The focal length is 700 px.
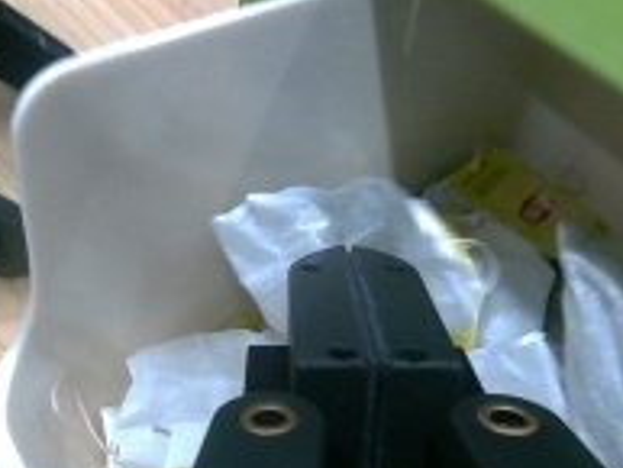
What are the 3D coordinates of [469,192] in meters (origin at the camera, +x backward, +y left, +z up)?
(-0.167, -0.037, 0.010)

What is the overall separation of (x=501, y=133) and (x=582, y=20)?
0.08m

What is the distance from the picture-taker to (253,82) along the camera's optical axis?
0.12m

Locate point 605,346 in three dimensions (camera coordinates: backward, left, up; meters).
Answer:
(-0.114, -0.047, -0.018)

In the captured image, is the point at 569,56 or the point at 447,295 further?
the point at 447,295

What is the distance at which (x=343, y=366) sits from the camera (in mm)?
80

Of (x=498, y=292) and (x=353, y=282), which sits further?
(x=498, y=292)

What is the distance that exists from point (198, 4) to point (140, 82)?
0.790 ft

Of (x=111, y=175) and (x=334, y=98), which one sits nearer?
(x=111, y=175)

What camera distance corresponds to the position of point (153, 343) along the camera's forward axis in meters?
0.14

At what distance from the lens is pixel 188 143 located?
118mm

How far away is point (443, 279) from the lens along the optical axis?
136 mm

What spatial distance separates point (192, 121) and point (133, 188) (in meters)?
0.01

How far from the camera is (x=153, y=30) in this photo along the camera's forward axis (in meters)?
0.31

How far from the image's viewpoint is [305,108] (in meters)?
0.13

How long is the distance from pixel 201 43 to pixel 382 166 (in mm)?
57

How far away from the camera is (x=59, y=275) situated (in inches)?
4.65
